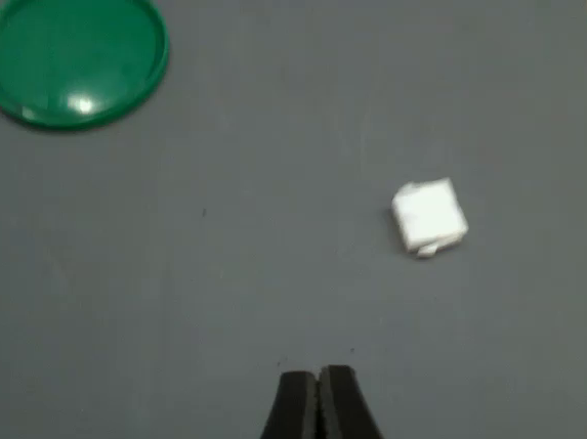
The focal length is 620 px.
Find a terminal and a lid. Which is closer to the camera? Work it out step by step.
Terminal: pixel (429, 217), depth ≈ 25.5 cm
Lid: pixel (74, 60), depth ≈ 29.3 cm
Compare the depths: 25.5 < 29.3
Closer: terminal
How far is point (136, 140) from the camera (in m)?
0.28
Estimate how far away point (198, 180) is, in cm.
27.3
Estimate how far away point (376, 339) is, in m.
0.25
